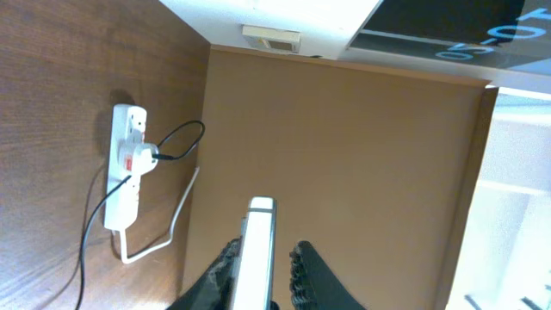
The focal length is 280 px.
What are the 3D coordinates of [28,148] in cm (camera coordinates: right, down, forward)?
(-26.9, -0.8, 30.0)

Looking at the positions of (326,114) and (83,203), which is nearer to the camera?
(83,203)

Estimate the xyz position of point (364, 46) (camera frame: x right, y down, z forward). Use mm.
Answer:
(241, -300, 762)

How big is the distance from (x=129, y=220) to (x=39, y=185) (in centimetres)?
17.7

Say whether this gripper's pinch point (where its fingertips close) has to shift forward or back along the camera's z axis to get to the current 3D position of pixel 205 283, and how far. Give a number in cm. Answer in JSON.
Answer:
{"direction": "back", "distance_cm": 3.2}

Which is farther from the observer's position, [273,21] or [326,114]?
[326,114]

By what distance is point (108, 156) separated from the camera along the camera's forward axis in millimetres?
434

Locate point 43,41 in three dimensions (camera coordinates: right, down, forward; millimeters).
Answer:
(-250, -122, 297)

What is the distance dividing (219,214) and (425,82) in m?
0.69

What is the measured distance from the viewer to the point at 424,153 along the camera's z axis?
75.9 cm

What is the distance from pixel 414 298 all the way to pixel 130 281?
752 millimetres

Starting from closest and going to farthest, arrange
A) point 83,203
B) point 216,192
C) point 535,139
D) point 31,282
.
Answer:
point 31,282
point 83,203
point 216,192
point 535,139

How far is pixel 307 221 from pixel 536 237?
2503 millimetres

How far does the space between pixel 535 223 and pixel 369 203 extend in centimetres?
236.1

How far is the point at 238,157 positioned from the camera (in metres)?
0.82

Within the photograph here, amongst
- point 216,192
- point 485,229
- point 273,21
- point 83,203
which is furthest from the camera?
point 485,229

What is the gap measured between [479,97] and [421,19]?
1.139 feet

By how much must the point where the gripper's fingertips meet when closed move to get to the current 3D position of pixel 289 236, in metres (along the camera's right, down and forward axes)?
(0.039, 0.205, 0.731)

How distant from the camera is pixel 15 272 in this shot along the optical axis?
311 millimetres

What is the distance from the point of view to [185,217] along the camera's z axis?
0.83 m

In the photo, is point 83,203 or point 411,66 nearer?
point 83,203

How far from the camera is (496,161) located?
1990mm

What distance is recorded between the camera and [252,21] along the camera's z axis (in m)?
0.55

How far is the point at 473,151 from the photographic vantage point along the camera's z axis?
0.74 m

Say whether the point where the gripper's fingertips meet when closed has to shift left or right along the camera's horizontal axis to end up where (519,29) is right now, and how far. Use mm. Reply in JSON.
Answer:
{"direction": "right", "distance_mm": 449}

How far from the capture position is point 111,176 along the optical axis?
1.448ft

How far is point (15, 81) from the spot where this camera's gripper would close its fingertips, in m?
0.33
